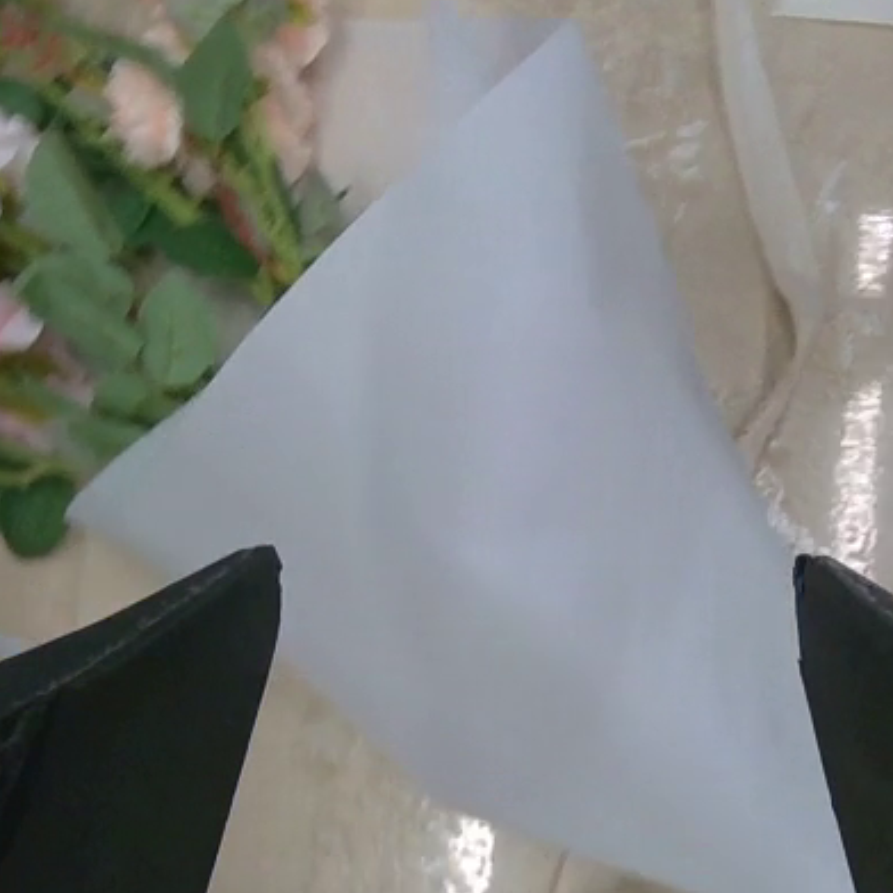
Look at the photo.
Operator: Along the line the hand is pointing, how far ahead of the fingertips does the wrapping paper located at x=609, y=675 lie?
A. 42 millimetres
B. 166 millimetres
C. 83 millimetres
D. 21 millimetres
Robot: C
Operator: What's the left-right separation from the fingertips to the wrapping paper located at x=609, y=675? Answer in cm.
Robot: 2.0 centimetres to the right
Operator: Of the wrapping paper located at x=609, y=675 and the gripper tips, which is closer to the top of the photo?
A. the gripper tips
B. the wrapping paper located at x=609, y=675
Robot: A
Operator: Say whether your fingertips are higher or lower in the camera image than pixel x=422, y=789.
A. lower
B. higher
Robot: B
